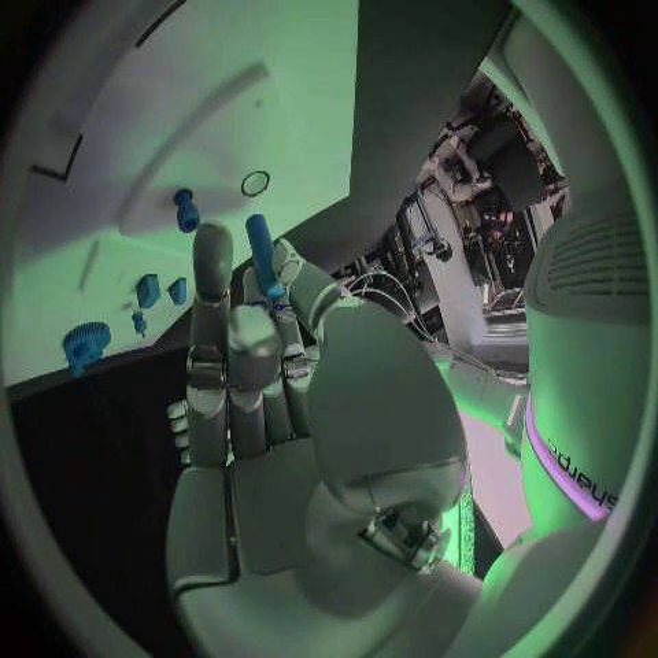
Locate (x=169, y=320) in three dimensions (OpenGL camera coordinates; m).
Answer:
(-0.237, 0.009, -0.219)

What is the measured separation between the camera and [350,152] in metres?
0.14

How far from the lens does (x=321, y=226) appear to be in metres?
0.26

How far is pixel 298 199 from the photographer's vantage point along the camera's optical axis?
166 mm

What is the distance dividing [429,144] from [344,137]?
0.14 m

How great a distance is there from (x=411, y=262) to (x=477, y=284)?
9.468 ft

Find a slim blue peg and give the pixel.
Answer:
[262,252]

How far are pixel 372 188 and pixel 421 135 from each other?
88 mm

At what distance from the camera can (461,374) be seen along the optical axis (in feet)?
1.25

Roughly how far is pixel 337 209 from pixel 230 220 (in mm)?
146

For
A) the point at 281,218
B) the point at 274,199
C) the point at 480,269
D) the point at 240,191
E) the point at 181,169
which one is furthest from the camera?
the point at 480,269

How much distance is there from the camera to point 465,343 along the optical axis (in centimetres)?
264.9

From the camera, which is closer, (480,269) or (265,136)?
(265,136)

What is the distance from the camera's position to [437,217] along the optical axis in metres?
2.43

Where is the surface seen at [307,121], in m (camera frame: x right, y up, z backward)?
(-0.012, 0.107, -0.091)

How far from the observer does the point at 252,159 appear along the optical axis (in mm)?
96

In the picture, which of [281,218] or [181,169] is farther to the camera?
[281,218]

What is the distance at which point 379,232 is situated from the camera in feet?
1.46
